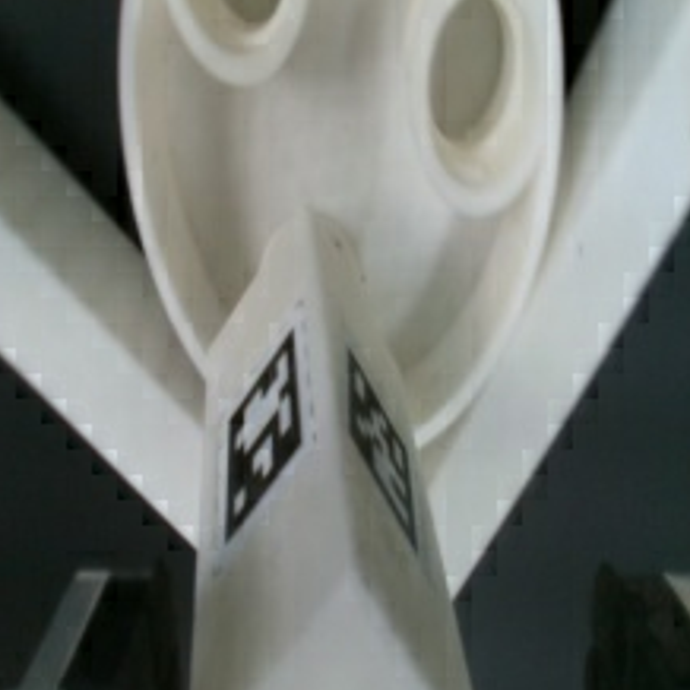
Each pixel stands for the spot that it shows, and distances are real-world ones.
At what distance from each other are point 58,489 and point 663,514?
0.21 meters

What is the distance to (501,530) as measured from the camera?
0.583ft

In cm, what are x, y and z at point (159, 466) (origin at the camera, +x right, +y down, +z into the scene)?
(-5.1, 1.9, 13.8)

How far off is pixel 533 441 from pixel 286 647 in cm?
8.6

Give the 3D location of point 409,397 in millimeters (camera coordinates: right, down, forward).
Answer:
(19, 9, 146)

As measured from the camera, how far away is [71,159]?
0.485ft

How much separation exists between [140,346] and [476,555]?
9.9cm

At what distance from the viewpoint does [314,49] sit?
0.13m

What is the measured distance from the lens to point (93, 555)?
0.598ft

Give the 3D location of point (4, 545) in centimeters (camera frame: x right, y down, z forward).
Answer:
(-12.3, 4.1, 18.2)

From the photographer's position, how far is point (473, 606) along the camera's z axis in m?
0.19

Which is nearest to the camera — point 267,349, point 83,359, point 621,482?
point 267,349

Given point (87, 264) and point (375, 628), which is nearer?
point (375, 628)

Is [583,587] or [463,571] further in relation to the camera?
[583,587]

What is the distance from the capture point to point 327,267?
4.41 inches

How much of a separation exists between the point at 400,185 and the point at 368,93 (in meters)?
0.02

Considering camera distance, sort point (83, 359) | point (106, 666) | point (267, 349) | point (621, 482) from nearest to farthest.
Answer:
point (106, 666), point (267, 349), point (83, 359), point (621, 482)

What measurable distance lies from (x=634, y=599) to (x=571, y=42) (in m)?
0.10

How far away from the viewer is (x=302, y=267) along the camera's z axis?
0.11 metres

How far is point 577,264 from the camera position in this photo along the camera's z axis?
0.12 meters

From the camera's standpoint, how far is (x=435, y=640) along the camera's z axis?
8.3 cm

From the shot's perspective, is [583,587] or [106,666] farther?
[583,587]

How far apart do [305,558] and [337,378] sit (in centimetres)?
2.2
